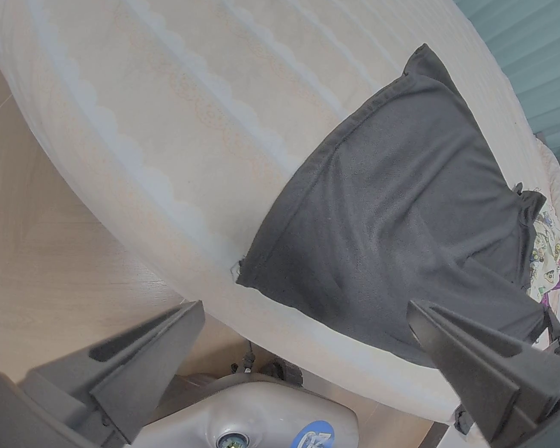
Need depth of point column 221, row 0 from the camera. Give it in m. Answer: Around 0.15 metres
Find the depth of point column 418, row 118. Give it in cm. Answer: Around 22 centimetres
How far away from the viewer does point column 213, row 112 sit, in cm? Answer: Around 14 centimetres
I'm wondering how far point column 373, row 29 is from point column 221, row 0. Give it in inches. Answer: Around 8 inches
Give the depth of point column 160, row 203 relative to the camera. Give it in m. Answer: Around 0.13 metres
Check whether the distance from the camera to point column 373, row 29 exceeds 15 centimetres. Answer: Yes
